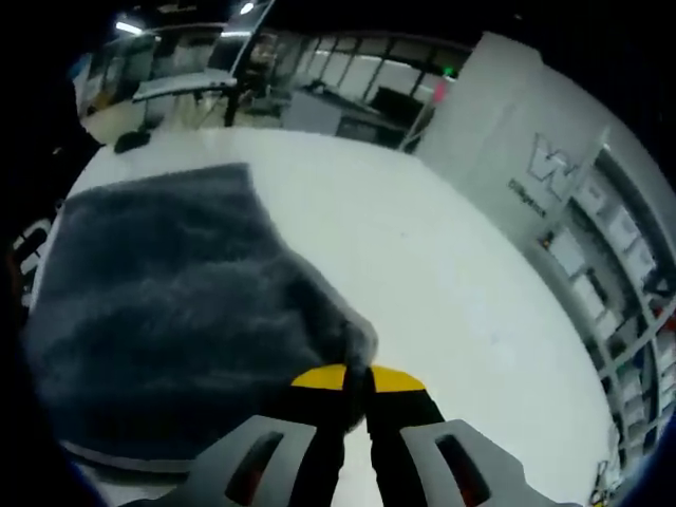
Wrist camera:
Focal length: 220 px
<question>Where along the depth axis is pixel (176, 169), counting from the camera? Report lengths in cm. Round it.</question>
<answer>26</answer>
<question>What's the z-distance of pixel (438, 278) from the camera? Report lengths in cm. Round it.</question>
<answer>32</answer>
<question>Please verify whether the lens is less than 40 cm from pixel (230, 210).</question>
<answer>yes</answer>
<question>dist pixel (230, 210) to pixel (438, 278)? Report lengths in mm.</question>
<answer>295</answer>
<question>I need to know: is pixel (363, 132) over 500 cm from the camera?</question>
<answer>no</answer>
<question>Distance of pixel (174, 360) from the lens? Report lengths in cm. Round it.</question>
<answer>10</answer>
